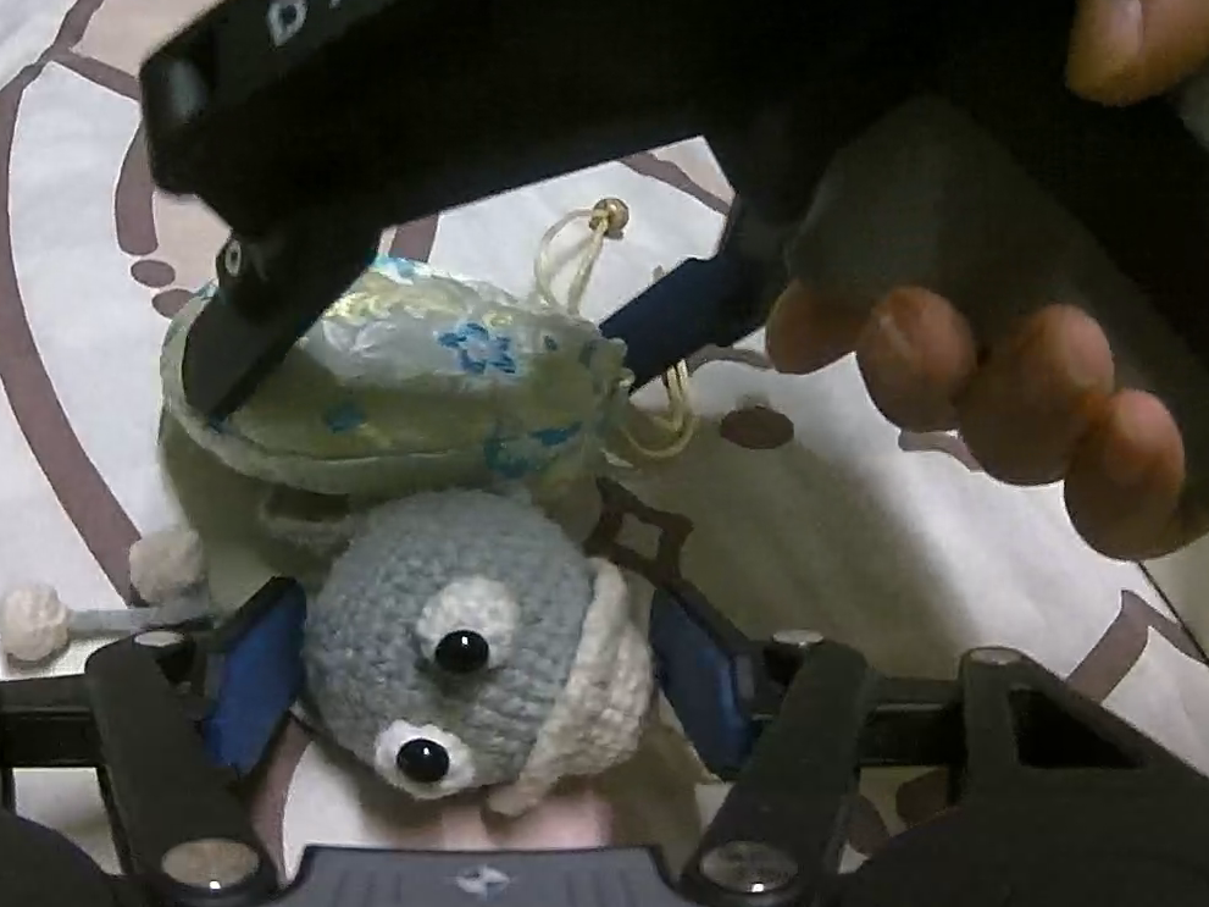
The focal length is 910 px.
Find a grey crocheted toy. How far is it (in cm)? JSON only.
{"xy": [471, 656], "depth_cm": 11.9}
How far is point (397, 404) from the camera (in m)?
0.153
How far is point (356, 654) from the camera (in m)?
0.127
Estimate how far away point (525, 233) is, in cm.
27.3
